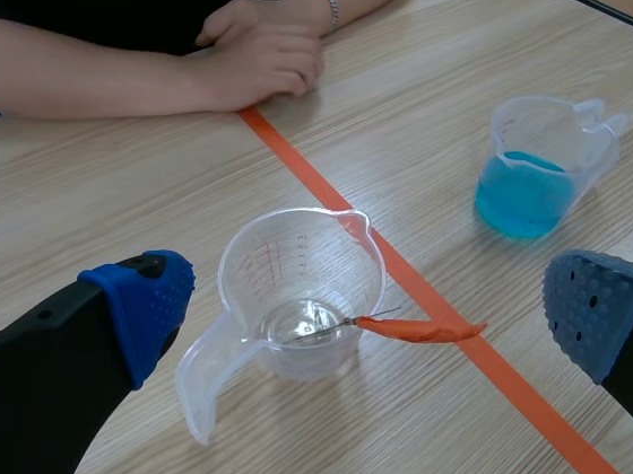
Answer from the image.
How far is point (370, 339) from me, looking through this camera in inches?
12.4

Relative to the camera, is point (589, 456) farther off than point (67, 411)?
Yes

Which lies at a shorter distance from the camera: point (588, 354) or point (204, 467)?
point (588, 354)

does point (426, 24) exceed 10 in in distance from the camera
Yes

